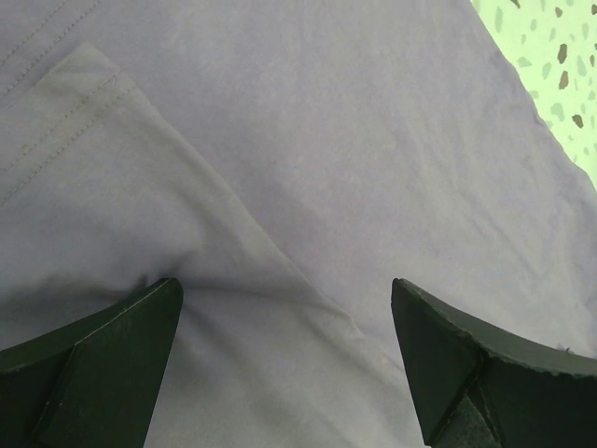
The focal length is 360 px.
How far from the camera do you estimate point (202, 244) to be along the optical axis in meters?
0.146

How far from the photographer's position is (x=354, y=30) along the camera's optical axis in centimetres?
20.0

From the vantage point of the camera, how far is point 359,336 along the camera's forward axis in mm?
190

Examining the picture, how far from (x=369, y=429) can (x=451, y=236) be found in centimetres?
12.8

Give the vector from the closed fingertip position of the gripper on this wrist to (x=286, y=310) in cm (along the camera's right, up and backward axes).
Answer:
(0.0, -1.4, -2.1)

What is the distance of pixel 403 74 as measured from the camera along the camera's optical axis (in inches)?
8.56

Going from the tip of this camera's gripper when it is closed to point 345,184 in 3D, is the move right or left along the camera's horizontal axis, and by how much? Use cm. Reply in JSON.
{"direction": "right", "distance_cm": 2.9}

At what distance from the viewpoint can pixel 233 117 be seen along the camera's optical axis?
15.6 cm

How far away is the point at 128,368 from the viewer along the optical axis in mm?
103

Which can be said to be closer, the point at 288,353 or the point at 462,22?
the point at 288,353

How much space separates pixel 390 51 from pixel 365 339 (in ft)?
0.540

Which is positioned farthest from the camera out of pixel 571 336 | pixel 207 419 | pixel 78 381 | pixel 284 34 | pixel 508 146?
pixel 571 336

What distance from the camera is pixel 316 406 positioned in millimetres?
180

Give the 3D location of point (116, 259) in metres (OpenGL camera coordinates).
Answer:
(-0.069, -0.012, -0.132)

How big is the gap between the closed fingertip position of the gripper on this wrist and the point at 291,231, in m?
0.032

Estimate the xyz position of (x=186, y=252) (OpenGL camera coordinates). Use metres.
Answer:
(-0.047, -0.010, -0.143)

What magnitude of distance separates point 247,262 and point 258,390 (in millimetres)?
59

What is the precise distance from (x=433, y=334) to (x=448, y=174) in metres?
0.160

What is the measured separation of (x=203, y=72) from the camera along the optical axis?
0.155 m

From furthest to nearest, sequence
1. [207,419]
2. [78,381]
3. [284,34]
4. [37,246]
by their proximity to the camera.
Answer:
[284,34], [207,419], [37,246], [78,381]

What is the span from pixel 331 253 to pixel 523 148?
0.655 feet

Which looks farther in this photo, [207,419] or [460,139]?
[460,139]

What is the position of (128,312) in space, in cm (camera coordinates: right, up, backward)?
(-5.1, -2.5, -10.5)

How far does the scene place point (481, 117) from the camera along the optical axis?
255 millimetres

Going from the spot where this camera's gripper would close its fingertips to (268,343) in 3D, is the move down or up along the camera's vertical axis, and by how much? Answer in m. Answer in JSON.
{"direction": "down", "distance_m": 0.029}

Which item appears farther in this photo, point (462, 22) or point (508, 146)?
point (508, 146)
